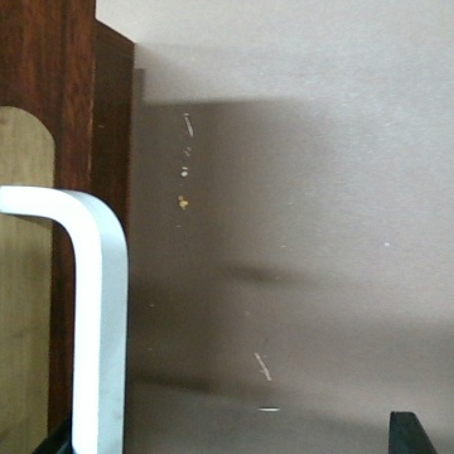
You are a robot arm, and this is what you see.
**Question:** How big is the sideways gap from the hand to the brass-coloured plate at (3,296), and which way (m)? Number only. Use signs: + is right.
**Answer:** -0.071

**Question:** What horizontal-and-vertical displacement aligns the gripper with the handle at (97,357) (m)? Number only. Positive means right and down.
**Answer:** -0.036, -0.034

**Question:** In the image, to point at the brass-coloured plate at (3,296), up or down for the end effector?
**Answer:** up

